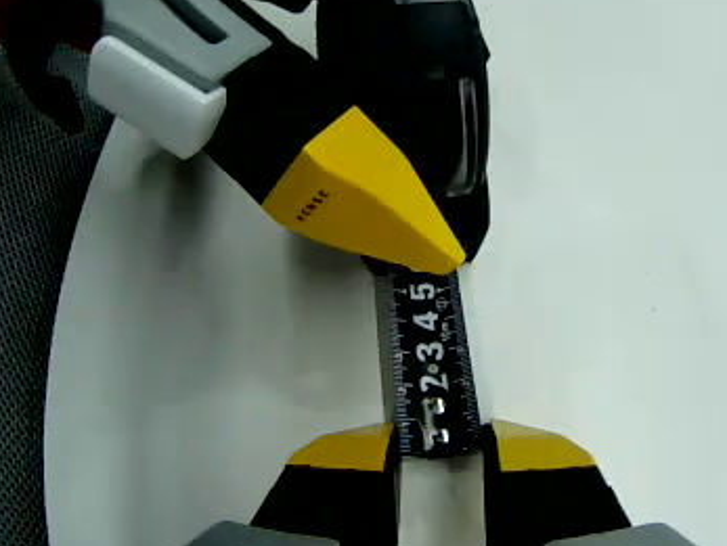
how far is the case at (424, 111) from the spot at (325, 180) in real life

3.0 cm

If I'm looking through this camera, how far away is the case at (424, 111)?

10.0 cm

How far into the scene is the spot at (505, 390), counting from the camera?

13.2 cm

Say the depth of the spot at (524, 277).

14.6 cm

how far is it the spot at (493, 172) to the spot at (524, 277)

4.6 cm

